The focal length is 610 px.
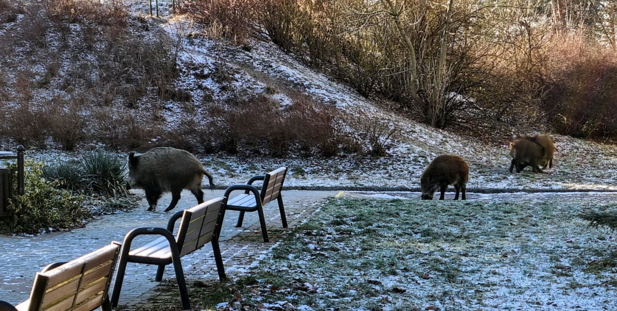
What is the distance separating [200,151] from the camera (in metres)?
20.9

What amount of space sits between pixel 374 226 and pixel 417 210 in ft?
6.14

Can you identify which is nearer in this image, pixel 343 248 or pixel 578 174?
pixel 343 248

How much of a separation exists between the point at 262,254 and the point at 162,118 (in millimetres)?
17180

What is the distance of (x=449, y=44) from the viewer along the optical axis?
26.3 meters

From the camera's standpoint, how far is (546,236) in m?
8.52

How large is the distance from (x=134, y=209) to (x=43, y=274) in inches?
341

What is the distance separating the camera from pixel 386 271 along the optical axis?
658cm

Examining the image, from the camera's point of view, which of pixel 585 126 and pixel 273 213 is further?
pixel 585 126

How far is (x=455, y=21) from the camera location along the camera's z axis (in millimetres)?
25484

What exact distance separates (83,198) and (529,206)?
27.0ft

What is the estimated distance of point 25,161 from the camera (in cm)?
1012

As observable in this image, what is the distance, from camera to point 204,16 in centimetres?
3183

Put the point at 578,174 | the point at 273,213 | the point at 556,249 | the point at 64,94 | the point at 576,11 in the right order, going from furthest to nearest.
the point at 576,11 → the point at 64,94 → the point at 578,174 → the point at 273,213 → the point at 556,249

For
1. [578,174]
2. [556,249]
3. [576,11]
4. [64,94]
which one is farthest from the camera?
[576,11]

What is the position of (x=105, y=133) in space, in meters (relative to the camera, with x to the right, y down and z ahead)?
(-7.19, -0.78, 21.45)

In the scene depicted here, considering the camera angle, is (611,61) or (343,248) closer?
(343,248)

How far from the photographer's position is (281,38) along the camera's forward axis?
32.0m

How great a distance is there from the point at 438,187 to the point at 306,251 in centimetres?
681

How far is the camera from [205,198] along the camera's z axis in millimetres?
12844

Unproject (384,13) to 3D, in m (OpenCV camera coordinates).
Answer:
(3.22, -6.00, 25.59)

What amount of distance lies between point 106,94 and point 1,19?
9982mm

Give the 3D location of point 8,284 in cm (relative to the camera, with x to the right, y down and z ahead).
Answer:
(-298, 128, 602)
